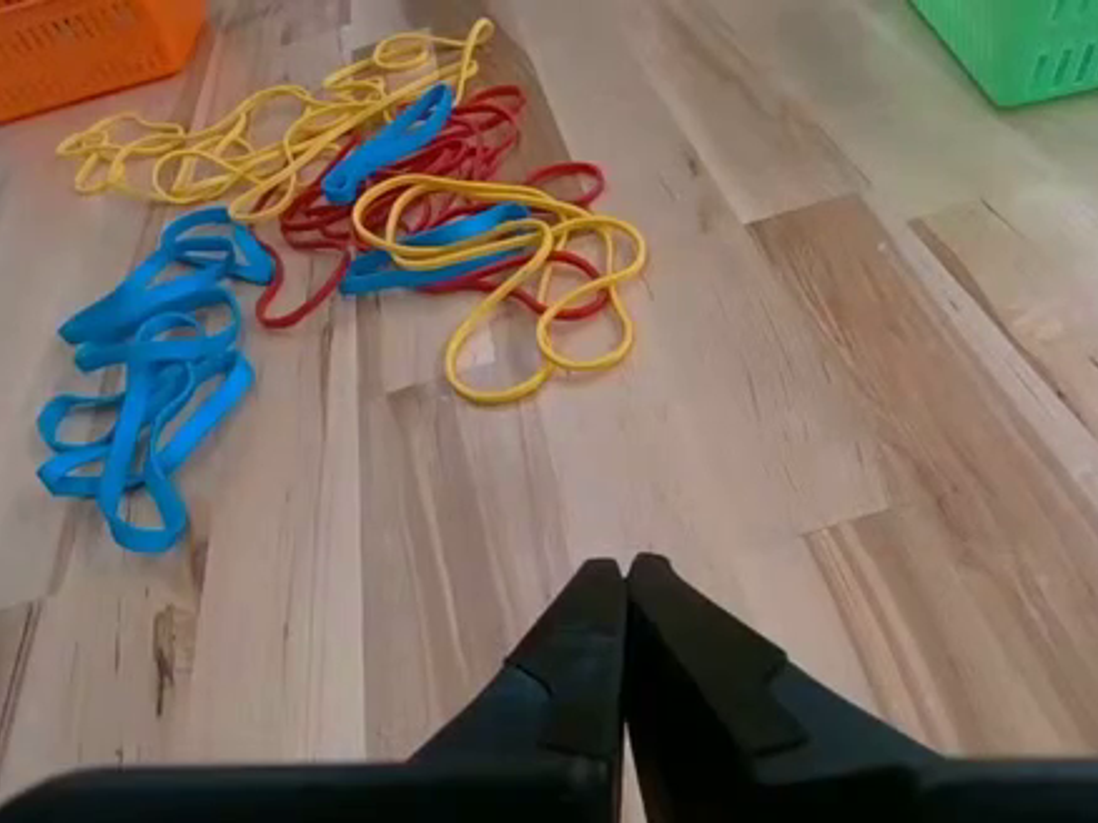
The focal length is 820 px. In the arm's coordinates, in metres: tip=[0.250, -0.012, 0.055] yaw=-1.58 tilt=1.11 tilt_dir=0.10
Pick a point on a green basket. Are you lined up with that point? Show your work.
Green basket: at (1041, 48)
Going straight down, the gripper lands at: (682, 778)
Offset right in the image ≈ 0.138 m
Offset up in the image ≈ 0.203 m
Image right, in the arm's axes = (cos(yaw), sin(yaw)) = (cos(-1.58), sin(-1.58)) = (-0.009, -1.000)
Image up, in the arm's axes = (-sin(yaw), cos(yaw)) = (1.000, -0.009)
Move = offset right × image right + offset up × image up = 0.138 × (-0.009, -1.000) + 0.203 × (1.000, -0.009) = (0.202, -0.140) m
Target = tip + move = (0.250, -0.012) + (0.202, -0.140) = (0.452, -0.152) m
Length of the move = √(0.202² + (-0.140)²) = 0.246 m
Lined up (within 0.02 m)? 0.246 ≥ 0.02, so no
